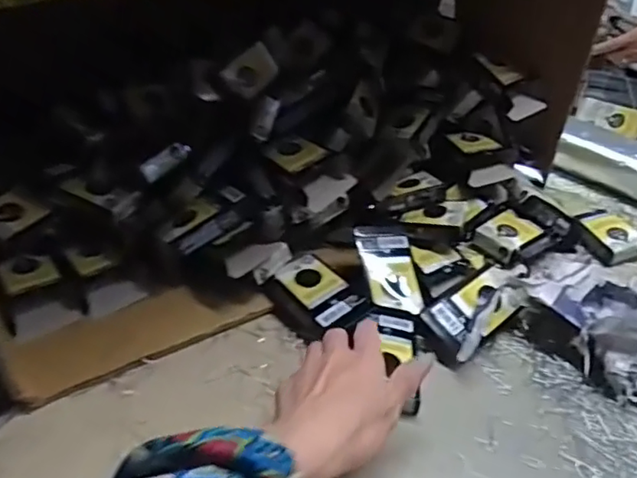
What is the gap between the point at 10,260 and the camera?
0.56 m

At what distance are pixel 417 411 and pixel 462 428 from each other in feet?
0.12

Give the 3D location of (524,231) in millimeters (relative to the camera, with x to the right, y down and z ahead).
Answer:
(213, -8, 589)

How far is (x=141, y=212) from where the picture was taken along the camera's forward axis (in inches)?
21.80

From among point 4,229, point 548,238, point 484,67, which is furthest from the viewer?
point 484,67

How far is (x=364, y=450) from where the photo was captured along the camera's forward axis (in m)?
0.36

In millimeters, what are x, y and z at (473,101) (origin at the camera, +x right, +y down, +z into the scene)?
(181, -160, 666)

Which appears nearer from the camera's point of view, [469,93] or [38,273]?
[38,273]

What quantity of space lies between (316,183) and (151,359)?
21.8 cm

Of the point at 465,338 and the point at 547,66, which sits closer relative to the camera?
the point at 465,338

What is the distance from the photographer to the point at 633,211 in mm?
716

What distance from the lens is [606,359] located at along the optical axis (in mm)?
472

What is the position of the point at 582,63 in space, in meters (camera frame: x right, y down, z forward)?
(0.287, -0.191, 0.617)

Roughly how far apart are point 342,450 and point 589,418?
0.24 metres

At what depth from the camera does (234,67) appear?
24.52 inches

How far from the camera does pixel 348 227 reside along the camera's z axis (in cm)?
63.8

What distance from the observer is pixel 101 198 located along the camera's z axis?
0.54 meters

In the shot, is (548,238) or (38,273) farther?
(548,238)

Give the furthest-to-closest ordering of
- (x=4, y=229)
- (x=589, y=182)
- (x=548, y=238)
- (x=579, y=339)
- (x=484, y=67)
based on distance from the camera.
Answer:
1. (x=589, y=182)
2. (x=484, y=67)
3. (x=548, y=238)
4. (x=4, y=229)
5. (x=579, y=339)

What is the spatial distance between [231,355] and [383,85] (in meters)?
0.41

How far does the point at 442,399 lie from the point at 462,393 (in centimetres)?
2.0

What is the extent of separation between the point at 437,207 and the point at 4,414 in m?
0.43

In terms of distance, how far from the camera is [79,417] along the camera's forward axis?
442mm
